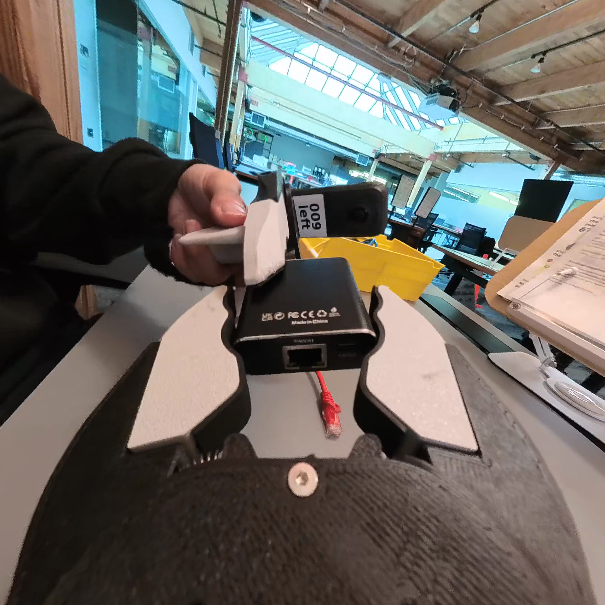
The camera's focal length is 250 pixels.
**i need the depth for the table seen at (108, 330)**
24.0 centimeters

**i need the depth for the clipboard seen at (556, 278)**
38.0 centimeters

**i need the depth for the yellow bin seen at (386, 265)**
52.4 centimeters

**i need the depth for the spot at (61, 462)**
5.6 centimeters

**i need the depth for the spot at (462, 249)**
438.3 centimeters

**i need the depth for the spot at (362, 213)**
21.9 centimeters

